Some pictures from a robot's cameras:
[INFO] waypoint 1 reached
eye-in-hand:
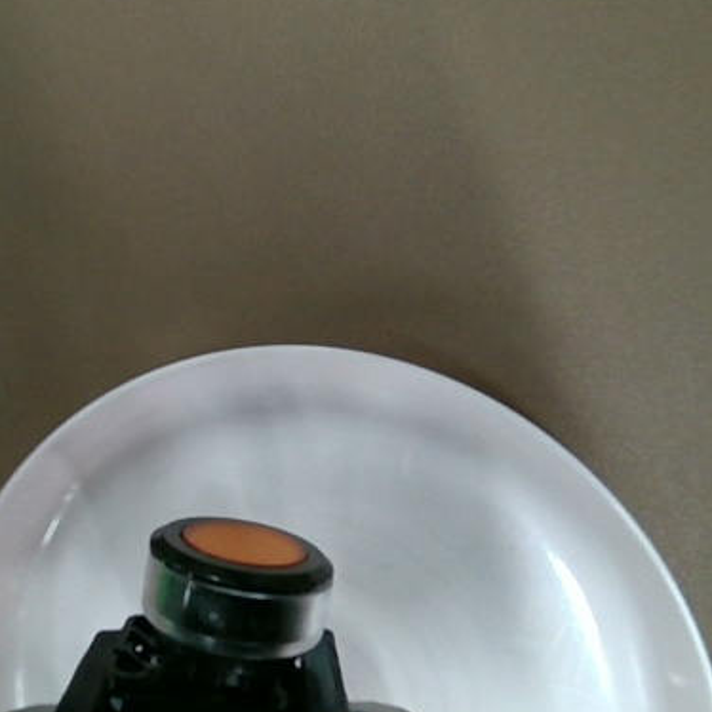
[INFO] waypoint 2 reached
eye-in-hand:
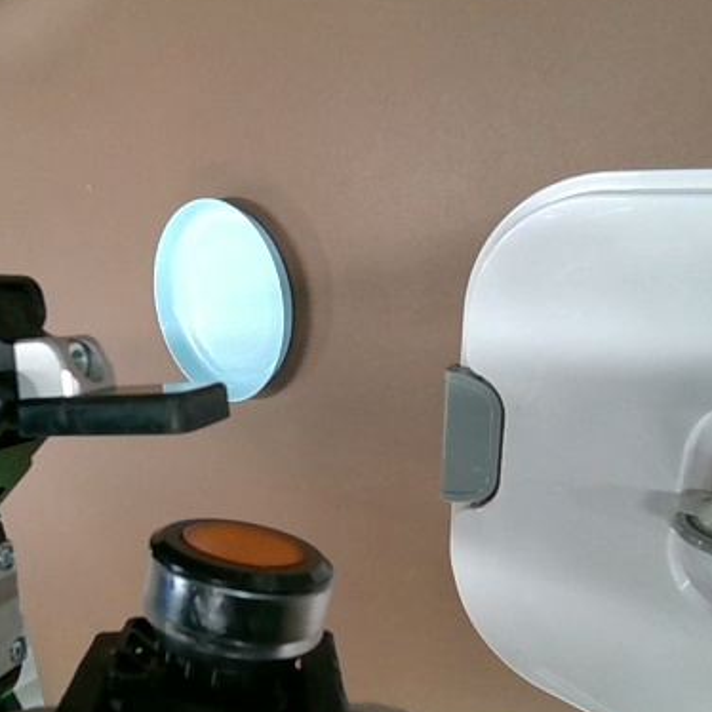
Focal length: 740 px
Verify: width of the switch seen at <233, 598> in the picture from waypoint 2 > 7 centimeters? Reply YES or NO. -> NO
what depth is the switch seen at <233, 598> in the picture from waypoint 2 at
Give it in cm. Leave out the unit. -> 12.5
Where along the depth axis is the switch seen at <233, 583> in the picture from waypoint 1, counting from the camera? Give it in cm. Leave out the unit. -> 12.8
